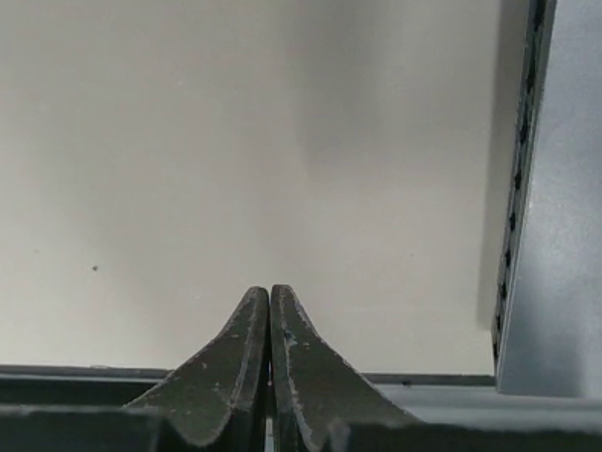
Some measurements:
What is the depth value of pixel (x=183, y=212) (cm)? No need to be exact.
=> 19 centimeters.
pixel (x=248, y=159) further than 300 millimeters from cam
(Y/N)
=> N.
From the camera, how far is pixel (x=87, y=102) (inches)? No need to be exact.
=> 7 inches.
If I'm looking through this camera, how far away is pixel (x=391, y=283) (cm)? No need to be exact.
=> 20 centimeters.
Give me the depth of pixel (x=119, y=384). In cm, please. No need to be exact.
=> 28 centimeters.
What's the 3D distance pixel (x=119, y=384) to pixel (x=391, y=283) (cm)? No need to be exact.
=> 15 centimeters.
